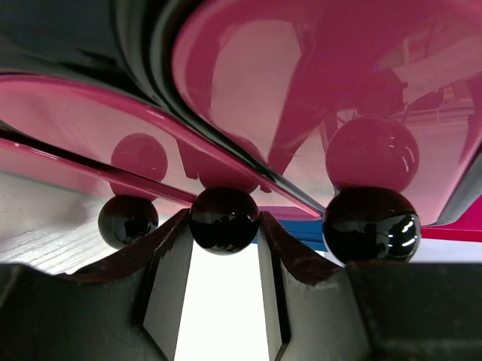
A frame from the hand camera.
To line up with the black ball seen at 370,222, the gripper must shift right.
